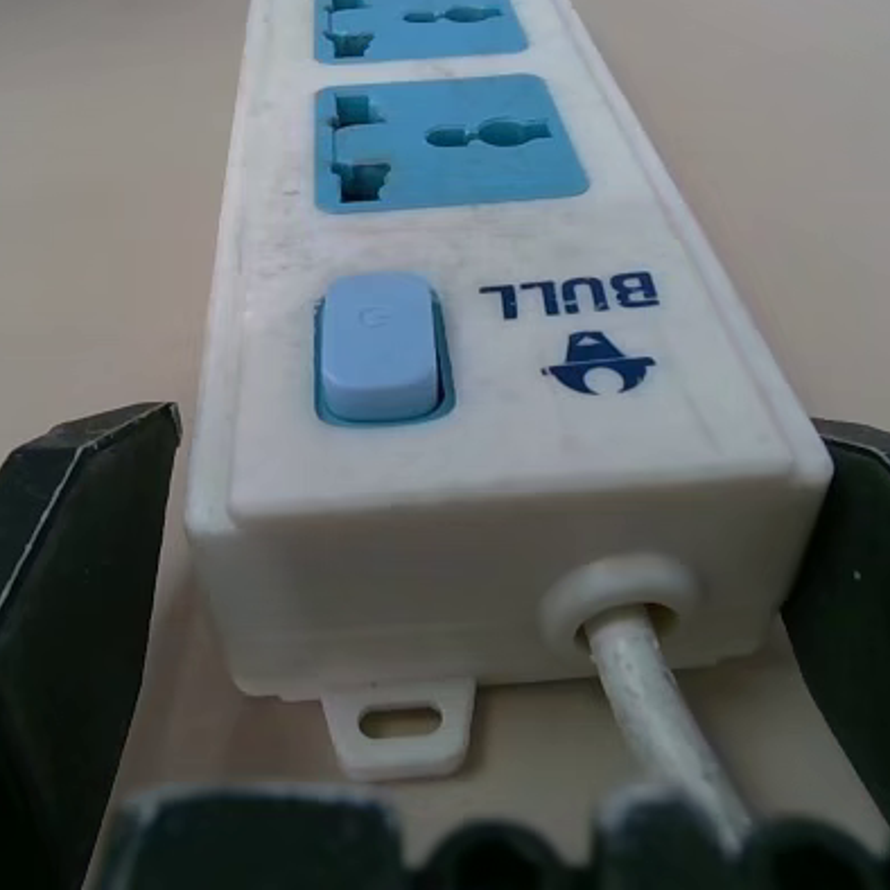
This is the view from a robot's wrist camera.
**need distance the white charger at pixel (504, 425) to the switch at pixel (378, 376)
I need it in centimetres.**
1.2 cm.

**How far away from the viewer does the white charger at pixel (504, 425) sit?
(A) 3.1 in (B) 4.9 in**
A

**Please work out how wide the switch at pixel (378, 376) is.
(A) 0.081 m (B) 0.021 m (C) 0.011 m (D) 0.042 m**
C

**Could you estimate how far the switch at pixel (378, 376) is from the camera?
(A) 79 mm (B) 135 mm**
A

